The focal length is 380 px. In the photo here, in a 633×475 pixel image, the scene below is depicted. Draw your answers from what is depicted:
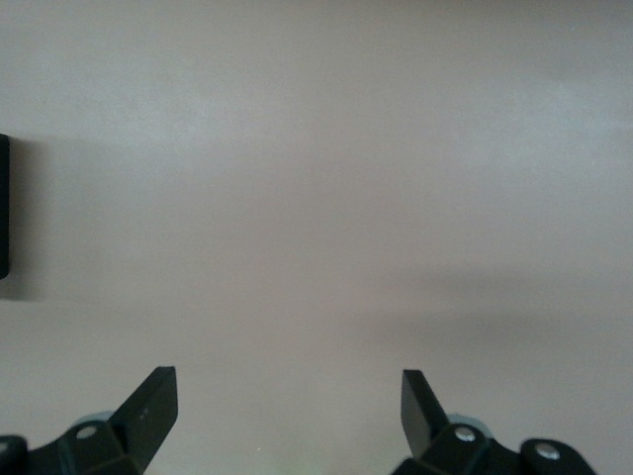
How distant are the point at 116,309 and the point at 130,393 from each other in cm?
14.5

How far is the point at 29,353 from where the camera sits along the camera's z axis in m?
0.612

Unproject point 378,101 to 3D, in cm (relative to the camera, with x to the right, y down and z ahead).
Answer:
(8.6, -19.9, 55.3)

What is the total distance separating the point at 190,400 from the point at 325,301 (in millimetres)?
280

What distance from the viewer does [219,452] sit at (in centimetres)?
64.1

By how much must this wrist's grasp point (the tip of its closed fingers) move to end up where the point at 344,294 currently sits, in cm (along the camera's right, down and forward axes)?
(5.1, 2.6, 43.3)

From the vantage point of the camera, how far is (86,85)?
54.9 centimetres

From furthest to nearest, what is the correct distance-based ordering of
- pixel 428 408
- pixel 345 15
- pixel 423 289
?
pixel 423 289
pixel 345 15
pixel 428 408

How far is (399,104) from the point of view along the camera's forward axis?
554mm

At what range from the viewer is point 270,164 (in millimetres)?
567

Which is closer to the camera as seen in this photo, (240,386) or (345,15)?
(345,15)

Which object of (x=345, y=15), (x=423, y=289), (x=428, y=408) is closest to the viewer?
(x=428, y=408)

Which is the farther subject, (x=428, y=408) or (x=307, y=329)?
(x=307, y=329)

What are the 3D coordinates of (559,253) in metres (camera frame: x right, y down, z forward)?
(0.372, 0.023, 0.588)

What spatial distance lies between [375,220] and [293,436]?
15.16 inches

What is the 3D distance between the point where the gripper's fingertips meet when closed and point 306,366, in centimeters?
47.5

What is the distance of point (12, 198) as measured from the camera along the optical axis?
573 mm

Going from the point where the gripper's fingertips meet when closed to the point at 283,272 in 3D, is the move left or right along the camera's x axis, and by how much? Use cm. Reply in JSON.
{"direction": "left", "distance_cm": 4.4}

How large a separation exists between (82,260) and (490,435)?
2.352 ft

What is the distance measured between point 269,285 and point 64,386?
381mm

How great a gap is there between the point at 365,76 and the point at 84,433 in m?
0.545

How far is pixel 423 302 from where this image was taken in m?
0.599

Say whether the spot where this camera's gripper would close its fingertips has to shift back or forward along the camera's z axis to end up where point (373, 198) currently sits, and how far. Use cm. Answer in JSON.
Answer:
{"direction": "forward", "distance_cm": 41.1}

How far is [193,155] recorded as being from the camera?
56.5 centimetres

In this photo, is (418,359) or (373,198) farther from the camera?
(418,359)

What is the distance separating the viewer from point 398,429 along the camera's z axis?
63.3 centimetres

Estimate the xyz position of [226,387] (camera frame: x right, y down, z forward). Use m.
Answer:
(-0.150, 0.242, 0.622)
